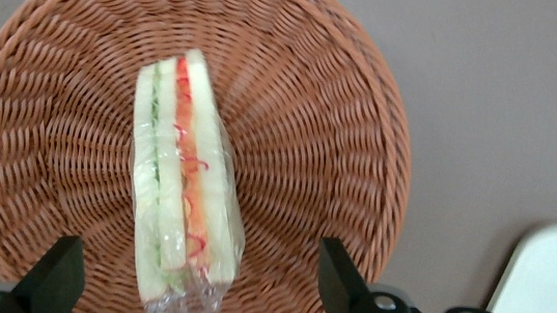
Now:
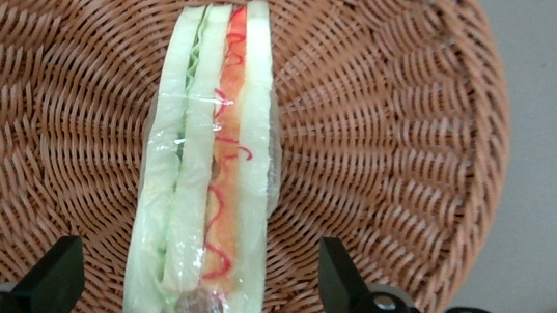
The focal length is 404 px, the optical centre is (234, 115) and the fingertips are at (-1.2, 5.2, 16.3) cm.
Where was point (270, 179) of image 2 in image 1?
[224, 180]
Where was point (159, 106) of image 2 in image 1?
[136, 147]
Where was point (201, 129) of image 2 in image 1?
[169, 156]
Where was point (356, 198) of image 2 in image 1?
[313, 180]
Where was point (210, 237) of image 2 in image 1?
[189, 229]
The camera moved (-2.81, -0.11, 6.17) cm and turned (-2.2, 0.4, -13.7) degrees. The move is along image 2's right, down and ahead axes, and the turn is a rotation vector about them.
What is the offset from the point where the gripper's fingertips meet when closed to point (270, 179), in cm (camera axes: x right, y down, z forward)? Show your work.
Same point in image 1: (224, 180)
Lens distortion: small
With the camera's turn undone = (224, 180) rotated by (2.2, -0.4, 13.7) degrees = (208, 160)
Parallax in x = 208 − 270 = -62 px
Pixels from centre = 208 − 234 = -26 px
Depth = (focal length × move right − pixels from centre × move ahead) / parallax = (404 × (-2.81) − (-26) × 6.17) / (-62) = (-1135.24 − (-160.42)) / (-62) = -974.82 / (-62) = 15.7 cm
Right of the camera = (x − centre x) × depth / focal length = (270 − 234) × 15.7 / 404 = 1.4 cm
Down from the camera = (y − centre y) × depth / focal length = (179 − 115) × 15.7 / 404 = 2.5 cm
Offset = (right, down, depth) − fingertips = (1.4, 2.5, 15.7) − (-1.2, 5.2, 16.3) = (2.6, -2.7, -0.6) cm
Between the fingers? no
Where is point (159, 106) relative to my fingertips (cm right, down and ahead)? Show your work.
Same point in image 1: (136, 147)
Lens distortion: small
With the camera's turn undone = (136, 147) rotated by (2.2, -0.4, 13.7) degrees = (130, 107)
Parallax in x = 130 − 159 = -29 px
Pixels from centre = 130 − 234 = -104 px
Depth = (focal length × move right − pixels from centre × move ahead) / parallax = (404 × (-2.81) − (-104) × 6.17) / (-29) = (-1135.24 − (-641.68)) / (-29) = -493.56 / (-29) = 17.0 cm
Right of the camera = (x − centre x) × depth / focal length = (159 − 234) × 17.0 / 404 = -3.2 cm
Down from the camera = (y − centre y) × depth / focal length = (106 − 115) × 17.0 / 404 = -0.4 cm
Offset = (right, down, depth) − fingertips = (-3.2, -0.4, 17.0) − (-1.2, 5.2, 16.3) = (-2.0, -5.6, 0.7) cm
Between the fingers? no
